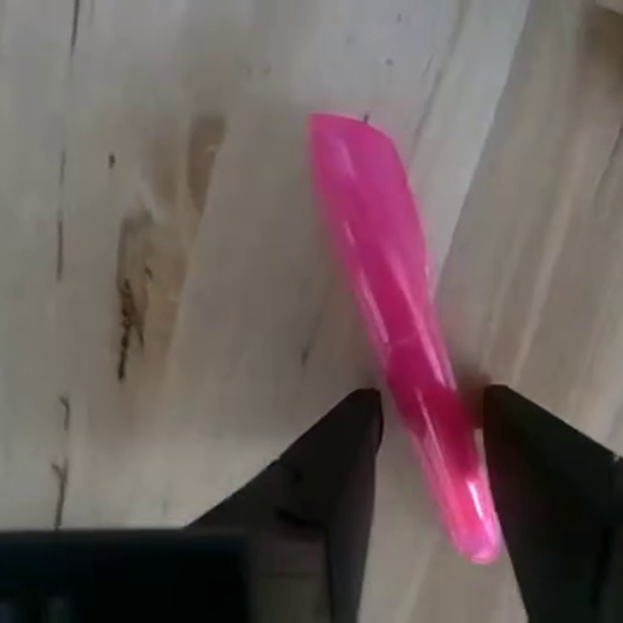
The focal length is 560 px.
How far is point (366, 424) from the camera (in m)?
0.086
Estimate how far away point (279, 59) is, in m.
0.081
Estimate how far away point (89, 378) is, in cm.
9.0
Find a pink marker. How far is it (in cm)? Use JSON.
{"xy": [397, 279], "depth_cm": 8.2}
